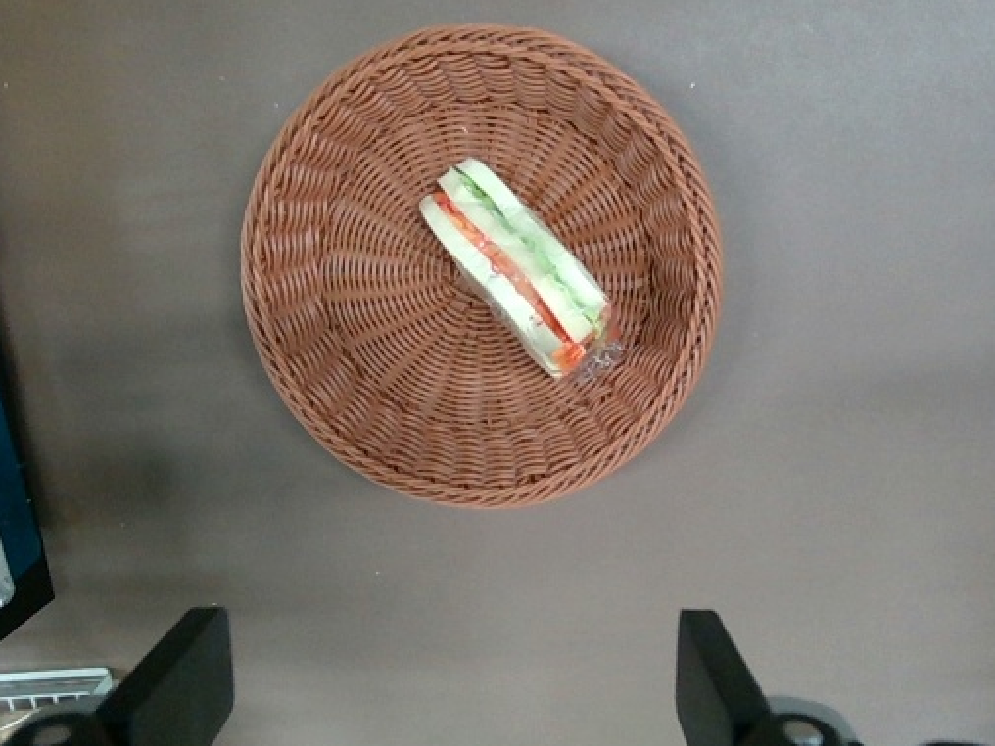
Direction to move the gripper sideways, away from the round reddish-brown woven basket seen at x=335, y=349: right.
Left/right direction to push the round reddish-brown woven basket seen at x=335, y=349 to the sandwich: right.
